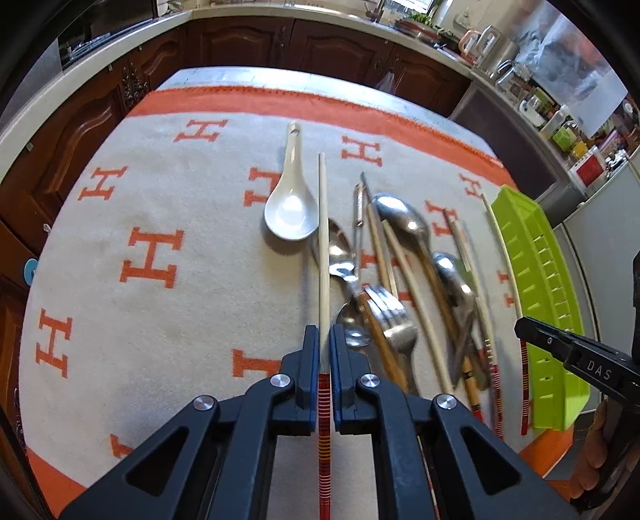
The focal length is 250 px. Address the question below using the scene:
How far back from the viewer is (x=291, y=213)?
0.174 metres

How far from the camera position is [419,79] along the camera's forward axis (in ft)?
2.289

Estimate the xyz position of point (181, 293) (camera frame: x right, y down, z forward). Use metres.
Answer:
(-0.086, 0.014, 0.137)

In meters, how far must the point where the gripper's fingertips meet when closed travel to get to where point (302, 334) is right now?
0.018

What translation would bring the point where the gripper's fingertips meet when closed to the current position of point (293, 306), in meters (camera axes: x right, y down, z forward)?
(-0.016, -0.013, 0.022)

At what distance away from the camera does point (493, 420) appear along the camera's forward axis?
0.476 feet

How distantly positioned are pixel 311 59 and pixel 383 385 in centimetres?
95.3

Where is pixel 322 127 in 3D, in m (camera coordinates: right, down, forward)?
(0.004, -0.164, 0.245)

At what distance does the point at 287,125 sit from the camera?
0.761 feet

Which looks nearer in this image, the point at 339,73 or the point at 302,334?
the point at 302,334

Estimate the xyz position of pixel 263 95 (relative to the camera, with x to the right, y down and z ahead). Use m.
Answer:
(-0.073, -0.229, 0.255)

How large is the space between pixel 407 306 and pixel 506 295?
14.3 centimetres

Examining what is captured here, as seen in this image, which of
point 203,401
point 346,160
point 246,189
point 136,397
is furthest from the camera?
point 346,160

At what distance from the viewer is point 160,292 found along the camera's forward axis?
13.3 centimetres

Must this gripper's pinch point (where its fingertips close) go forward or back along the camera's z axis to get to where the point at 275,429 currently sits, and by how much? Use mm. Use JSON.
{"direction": "back", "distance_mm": 64}

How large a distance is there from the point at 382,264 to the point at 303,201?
0.247 feet

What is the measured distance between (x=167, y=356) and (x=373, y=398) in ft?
0.384

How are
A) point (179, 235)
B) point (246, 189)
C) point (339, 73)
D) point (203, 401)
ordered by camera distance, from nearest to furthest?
point (203, 401) < point (179, 235) < point (246, 189) < point (339, 73)

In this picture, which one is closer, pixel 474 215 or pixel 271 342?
pixel 271 342

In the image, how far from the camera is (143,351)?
11.5 cm

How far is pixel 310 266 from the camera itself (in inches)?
6.56

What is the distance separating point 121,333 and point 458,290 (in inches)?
9.46

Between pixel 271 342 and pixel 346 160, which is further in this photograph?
pixel 346 160

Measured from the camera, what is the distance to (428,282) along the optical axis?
18.7 cm

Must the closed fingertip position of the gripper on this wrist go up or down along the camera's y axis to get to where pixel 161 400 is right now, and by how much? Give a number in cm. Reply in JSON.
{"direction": "down", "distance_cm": 4.0}

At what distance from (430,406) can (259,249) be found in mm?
137

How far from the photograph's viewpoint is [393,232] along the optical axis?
196mm
